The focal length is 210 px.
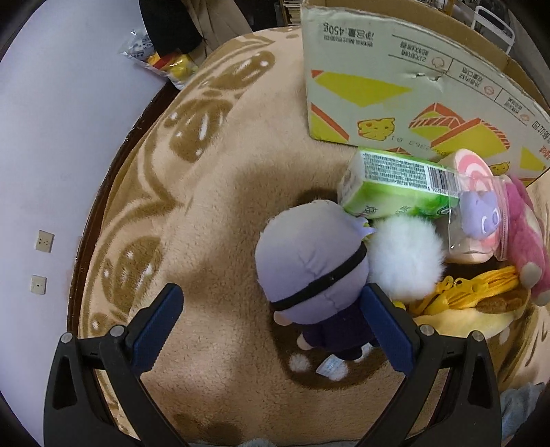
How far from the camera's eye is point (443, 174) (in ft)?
0.304

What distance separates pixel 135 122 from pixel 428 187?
112.9 cm

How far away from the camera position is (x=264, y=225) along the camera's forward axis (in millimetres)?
158

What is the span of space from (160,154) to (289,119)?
15.4cm

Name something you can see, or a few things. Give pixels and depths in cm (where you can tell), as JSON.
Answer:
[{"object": "doll", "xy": [311, 266], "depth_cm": 10.0}, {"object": "green tissue pack", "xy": [395, 187], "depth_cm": 9.4}, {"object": "white pompom", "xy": [404, 256], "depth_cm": 9.9}, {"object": "blanket", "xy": [213, 213], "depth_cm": 16.7}, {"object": "bagged purple toy", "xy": [476, 210]}]

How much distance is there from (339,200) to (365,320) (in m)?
0.080

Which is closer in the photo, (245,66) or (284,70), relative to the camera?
(284,70)

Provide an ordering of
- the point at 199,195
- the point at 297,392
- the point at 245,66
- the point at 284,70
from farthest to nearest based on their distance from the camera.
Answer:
the point at 245,66 > the point at 284,70 > the point at 199,195 > the point at 297,392

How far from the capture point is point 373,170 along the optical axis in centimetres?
9.6

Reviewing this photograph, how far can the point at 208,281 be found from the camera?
6.08 inches

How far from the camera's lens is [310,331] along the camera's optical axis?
11.2cm

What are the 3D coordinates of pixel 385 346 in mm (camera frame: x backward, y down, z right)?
(-71, 53, 49)

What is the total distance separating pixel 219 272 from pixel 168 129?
0.640 feet

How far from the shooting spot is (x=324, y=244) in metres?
0.104

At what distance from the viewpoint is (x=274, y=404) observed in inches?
4.88

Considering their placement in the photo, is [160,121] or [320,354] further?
[160,121]

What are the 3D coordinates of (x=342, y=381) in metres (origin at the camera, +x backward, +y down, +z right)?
(-0.125, 0.123, 0.055)

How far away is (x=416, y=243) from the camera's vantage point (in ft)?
0.322
